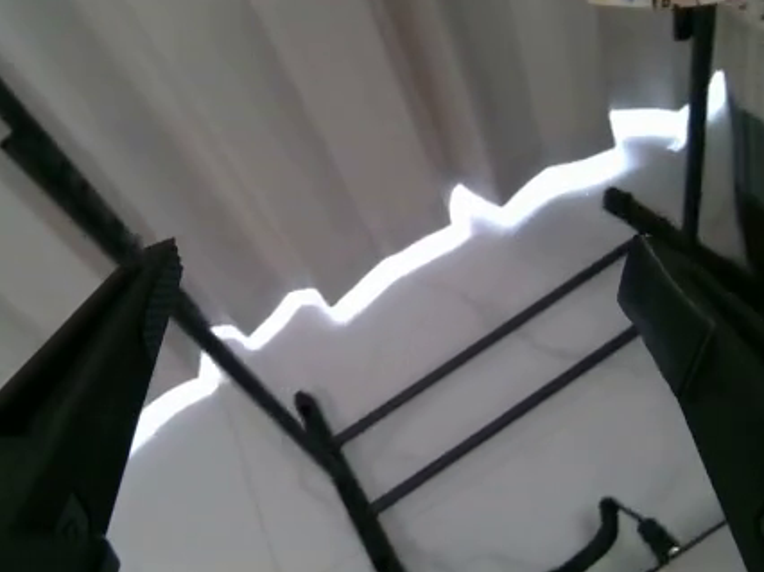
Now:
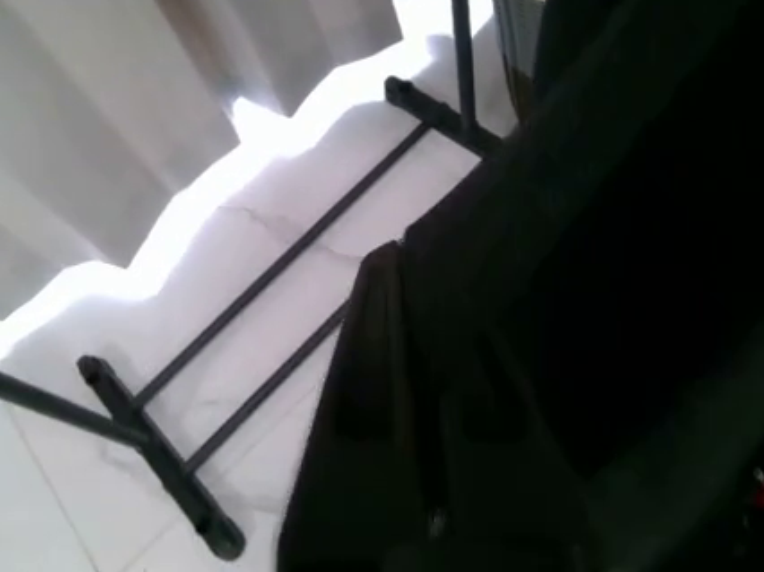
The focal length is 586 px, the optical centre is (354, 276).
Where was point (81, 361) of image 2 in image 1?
[297, 394]
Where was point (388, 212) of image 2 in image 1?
[596, 311]
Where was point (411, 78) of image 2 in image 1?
[627, 188]
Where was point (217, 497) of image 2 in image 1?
[394, 543]
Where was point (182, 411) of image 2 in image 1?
[374, 457]
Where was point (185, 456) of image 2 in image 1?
[371, 498]
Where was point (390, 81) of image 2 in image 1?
[611, 191]
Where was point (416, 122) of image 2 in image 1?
[633, 232]
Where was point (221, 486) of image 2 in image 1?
[399, 534]
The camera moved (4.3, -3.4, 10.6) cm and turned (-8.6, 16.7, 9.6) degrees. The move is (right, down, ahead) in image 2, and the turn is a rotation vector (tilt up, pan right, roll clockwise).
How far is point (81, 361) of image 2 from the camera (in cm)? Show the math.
Same point in image 1: (297, 394)
Lens distortion: small
Without the rotation = (297, 394) rotated by (8.6, -16.7, -9.6) degrees = (133, 332)
Parallax in x = 133 - 81 = 52 px
Pixels from centre = 133 - 354 = -221 px
Depth = (focal length * move right - pixels from centre * move ahead) / parallax = (586 * 4.3 - (-221) * 10.6) / 52 = (2519.8 - (-2342.6)) / 52 = 4862.4 / 52 = 93.5 cm
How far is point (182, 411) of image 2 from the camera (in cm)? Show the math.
Same point in image 1: (374, 457)
Lens distortion: small
Without the rotation = (374, 457) rotated by (8.6, -16.7, -9.6) degrees = (226, 376)
Parallax in x = 226 - 182 = 44 px
Pixels from centre = 226 - 354 = -128 px
Depth = (focal length * move right - pixels from centre * move ahead) / parallax = (586 * 4.3 - (-128) * 10.6) / 44 = (2519.8 - (-1356.8)) / 44 = 3876.6 / 44 = 88.1 cm
